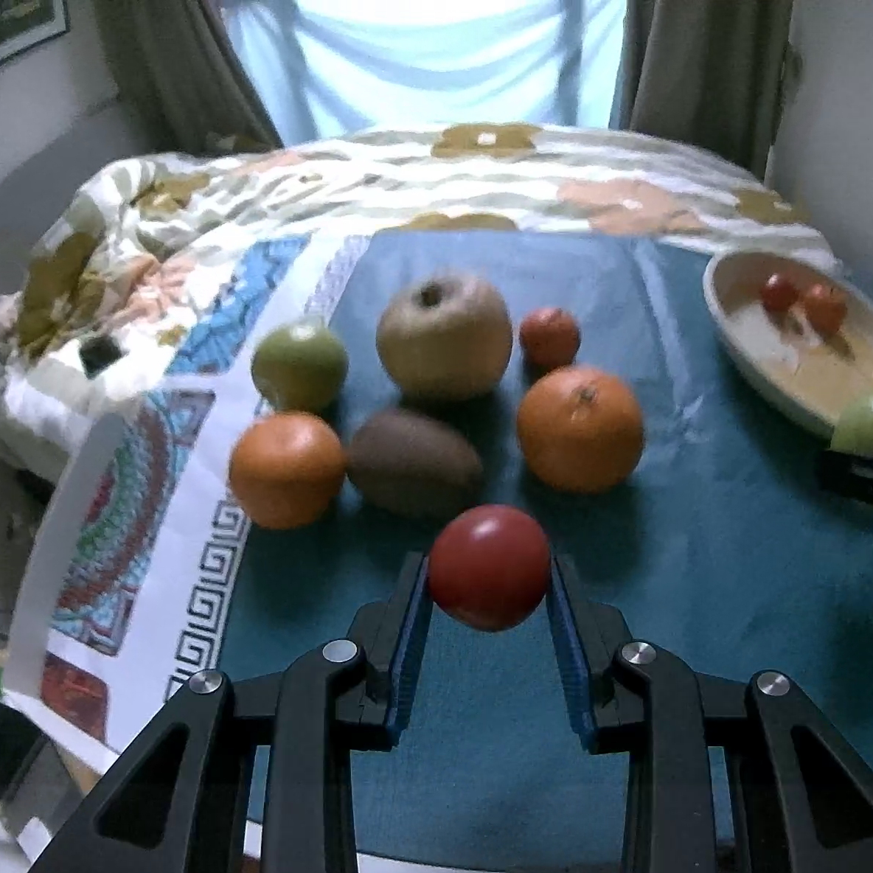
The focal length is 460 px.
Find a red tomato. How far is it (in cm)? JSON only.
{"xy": [490, 566], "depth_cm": 10.4}
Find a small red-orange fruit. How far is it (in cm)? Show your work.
Location: (549, 338)
Endpoints: (523, 349), (579, 327)
Size in the image = √((579 - 523)² + (349 - 327)²) = 60 px
Actual size ≈ 3.5 cm
Depth = focal length × actual size / size in the image = 460 × 3.5 / 60 = 26.8 cm
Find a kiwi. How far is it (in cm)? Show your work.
Location: (414, 461)
Endpoints: (349, 442), (480, 489)
Size in the image = √((480 - 349)² + (489 - 442)²) = 139 px
Actual size ≈ 6.3 cm
Depth = focal length × actual size / size in the image = 460 × 6.3 / 139 = 20.8 cm
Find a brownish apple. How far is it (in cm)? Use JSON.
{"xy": [444, 336], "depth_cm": 20.6}
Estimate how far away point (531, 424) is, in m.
0.199
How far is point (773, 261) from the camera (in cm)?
30.5
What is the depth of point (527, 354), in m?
0.259
